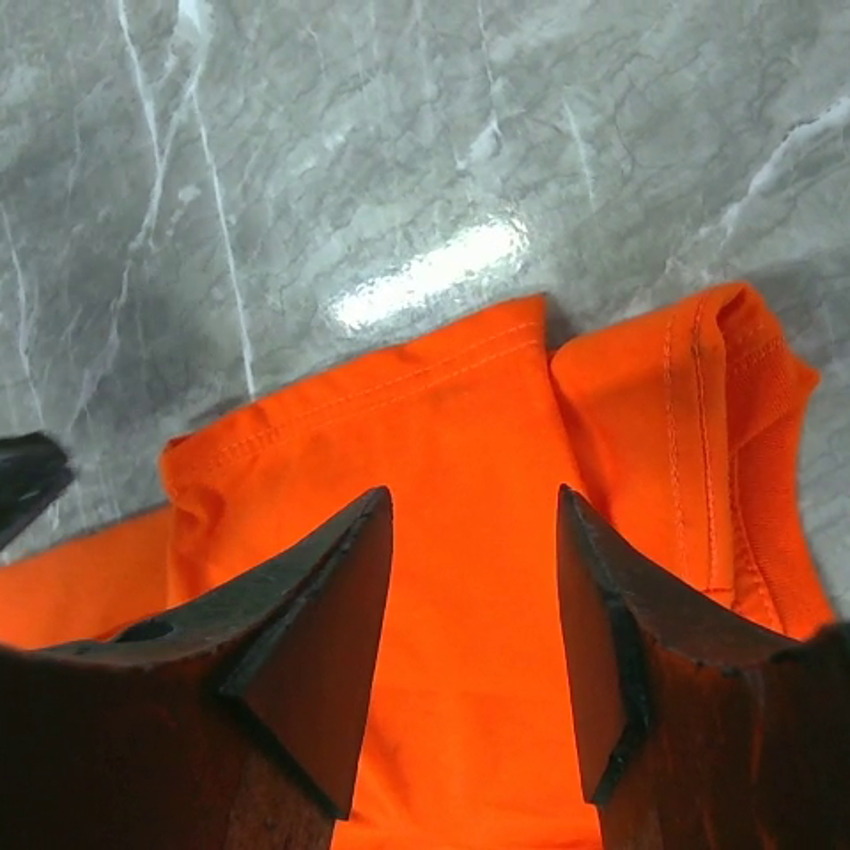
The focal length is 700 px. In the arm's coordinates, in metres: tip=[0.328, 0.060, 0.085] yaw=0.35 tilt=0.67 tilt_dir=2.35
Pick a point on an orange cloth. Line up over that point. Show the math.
Orange cloth: at (668, 411)
Going straight down, the gripper lands at: (530, 445)
Error right in the image ≈ 0.037 m
Error up in the image ≈ 0.013 m
Image right, in the arm's axes = (cos(yaw), sin(yaw)) = (cos(0.35), sin(0.35)) = (0.939, 0.343)
Image up, in the arm's axes = (-sin(yaw), cos(yaw)) = (-0.343, 0.939)
Move = error right * image right + error up * image up = 0.037 * (0.939, 0.343) + 0.013 * (-0.343, 0.939) = (0.030, 0.025) m
Target = tip + move = (0.328, 0.060) + (0.030, 0.025) = (0.358, 0.085) m
Distance to move = sqrt(0.030^2 + 0.025^2) = 0.039 m
Already lined up (within 0.02 m)? 0.039 >= 0.02, so no
